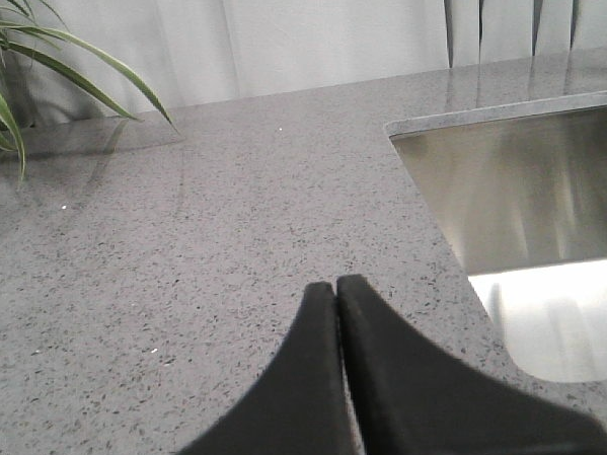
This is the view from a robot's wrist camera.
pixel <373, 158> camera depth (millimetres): 446
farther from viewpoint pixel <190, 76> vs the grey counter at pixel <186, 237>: pixel <190, 76>
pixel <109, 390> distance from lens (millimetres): 237
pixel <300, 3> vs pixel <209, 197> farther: pixel <300, 3>
